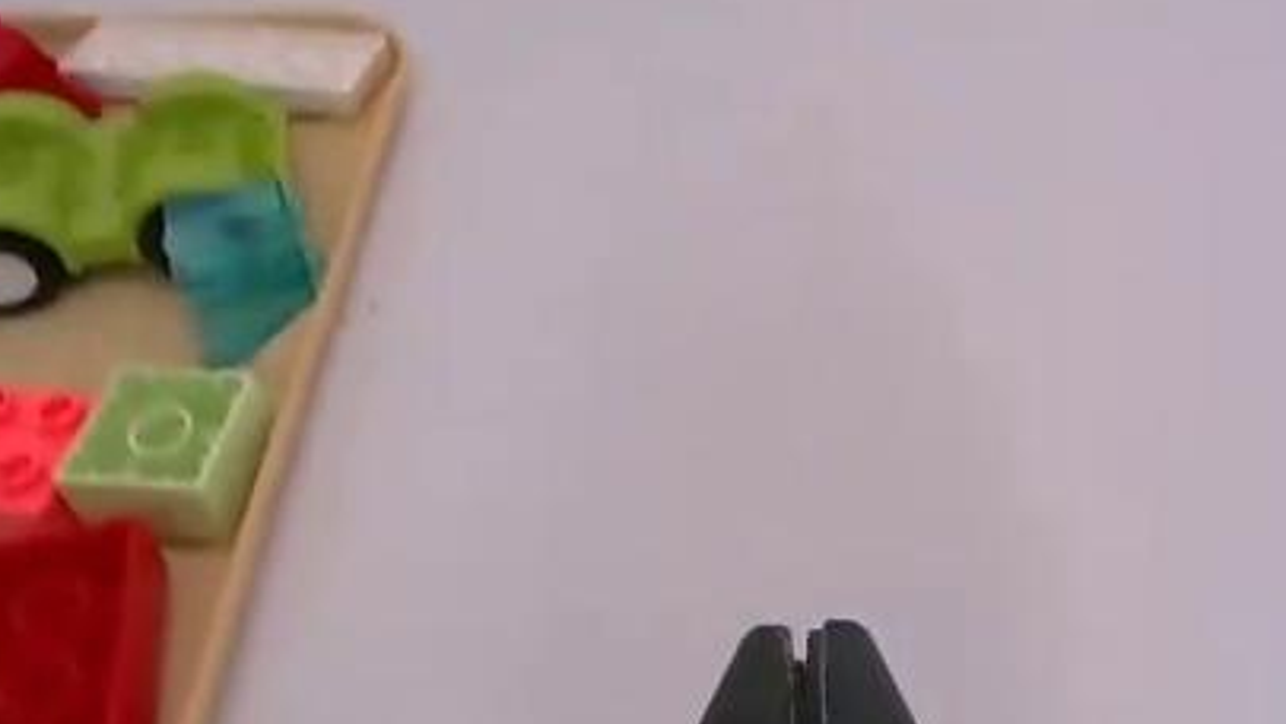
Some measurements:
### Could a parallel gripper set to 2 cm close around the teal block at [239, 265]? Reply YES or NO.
NO

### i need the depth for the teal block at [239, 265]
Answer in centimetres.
31.0 cm

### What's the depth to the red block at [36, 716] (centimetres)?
22.3 cm

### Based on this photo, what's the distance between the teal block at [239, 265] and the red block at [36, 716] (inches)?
4.7 in

